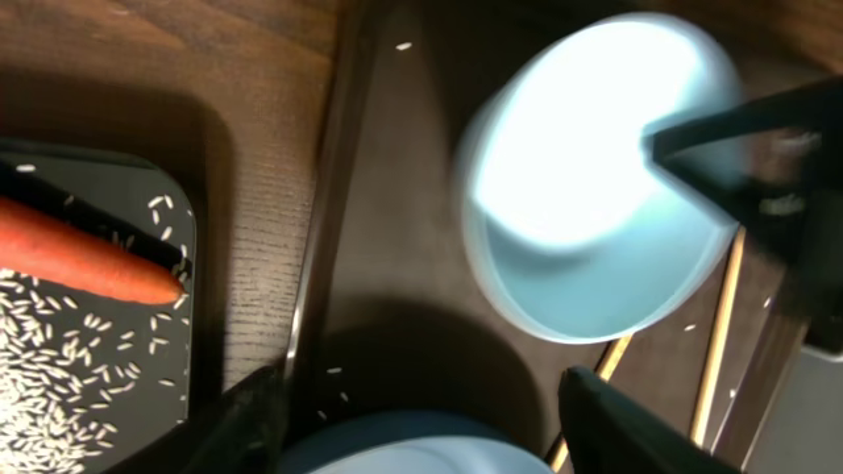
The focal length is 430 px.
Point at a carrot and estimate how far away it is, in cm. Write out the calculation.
Location: (48, 250)
Opposite edges: (73, 288), (94, 237)
Size in the image = √((94 - 73)² + (288 - 237)²) = 55 px
Actual size ≈ 2.2 cm
Depth = focal length × actual size / size in the image = 430 × 2.2 / 55 = 17.2 cm
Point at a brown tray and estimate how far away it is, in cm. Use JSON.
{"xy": [397, 323], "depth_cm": 22.0}
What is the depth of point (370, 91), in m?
0.192
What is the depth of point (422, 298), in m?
0.220
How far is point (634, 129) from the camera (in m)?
0.195
